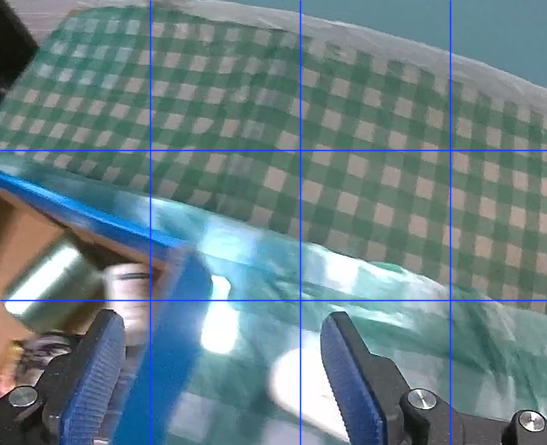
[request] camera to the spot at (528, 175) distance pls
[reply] 618 millimetres
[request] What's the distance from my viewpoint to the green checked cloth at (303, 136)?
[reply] 656 millimetres
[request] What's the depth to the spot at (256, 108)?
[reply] 665 millimetres
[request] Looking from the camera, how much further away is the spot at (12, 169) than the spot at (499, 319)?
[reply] 49 millimetres
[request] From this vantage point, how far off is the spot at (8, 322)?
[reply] 244 millimetres
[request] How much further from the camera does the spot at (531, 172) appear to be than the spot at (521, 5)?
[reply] 142 millimetres
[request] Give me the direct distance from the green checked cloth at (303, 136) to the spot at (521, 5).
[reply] 440 millimetres
